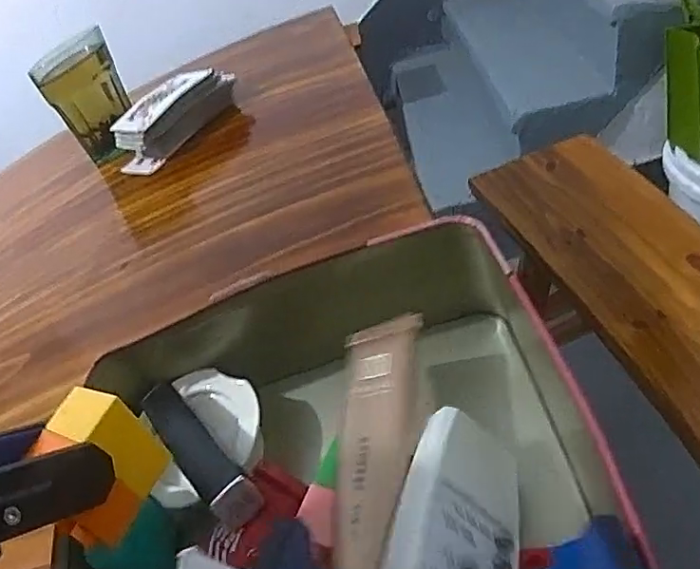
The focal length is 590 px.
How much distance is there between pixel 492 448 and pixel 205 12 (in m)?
1.944

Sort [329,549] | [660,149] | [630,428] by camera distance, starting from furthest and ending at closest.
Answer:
[660,149]
[630,428]
[329,549]

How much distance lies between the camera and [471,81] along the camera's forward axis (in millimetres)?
1640

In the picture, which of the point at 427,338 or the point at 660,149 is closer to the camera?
the point at 427,338

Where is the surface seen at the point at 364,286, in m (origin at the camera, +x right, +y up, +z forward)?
(0.006, -0.001, 0.238)

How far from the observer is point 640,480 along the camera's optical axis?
2.699 ft

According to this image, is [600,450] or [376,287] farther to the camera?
[376,287]

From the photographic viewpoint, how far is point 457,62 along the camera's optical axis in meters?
1.771

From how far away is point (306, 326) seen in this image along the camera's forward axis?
248 millimetres

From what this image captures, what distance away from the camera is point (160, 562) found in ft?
0.633

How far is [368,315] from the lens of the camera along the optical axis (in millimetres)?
249

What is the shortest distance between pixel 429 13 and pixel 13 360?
1.794m

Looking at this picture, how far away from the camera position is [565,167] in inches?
32.61

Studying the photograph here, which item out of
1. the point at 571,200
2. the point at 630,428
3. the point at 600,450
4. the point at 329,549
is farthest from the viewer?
the point at 630,428

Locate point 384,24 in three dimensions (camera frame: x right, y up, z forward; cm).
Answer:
(8.5, 88.4, 183.8)

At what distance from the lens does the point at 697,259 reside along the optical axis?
62.3 cm

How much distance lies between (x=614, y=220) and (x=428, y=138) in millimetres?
839

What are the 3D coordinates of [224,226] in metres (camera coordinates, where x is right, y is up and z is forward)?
(-0.085, 0.041, 0.390)

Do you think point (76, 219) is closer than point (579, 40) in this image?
Yes

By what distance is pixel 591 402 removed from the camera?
95.2cm

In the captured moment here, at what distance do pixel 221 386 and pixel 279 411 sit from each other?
29 millimetres

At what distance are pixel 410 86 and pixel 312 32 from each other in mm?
1164

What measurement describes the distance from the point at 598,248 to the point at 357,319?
1.768 ft
